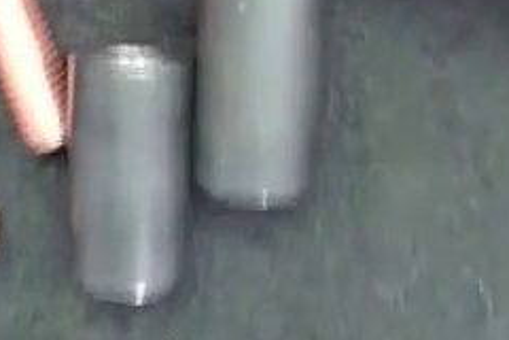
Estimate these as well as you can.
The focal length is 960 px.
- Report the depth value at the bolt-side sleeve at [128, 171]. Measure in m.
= 0.143
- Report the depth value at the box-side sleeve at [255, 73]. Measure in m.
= 0.141
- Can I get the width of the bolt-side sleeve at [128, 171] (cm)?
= 1.8
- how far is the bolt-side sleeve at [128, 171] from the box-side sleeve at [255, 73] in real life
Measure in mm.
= 24
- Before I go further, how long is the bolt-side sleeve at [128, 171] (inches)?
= 1.6
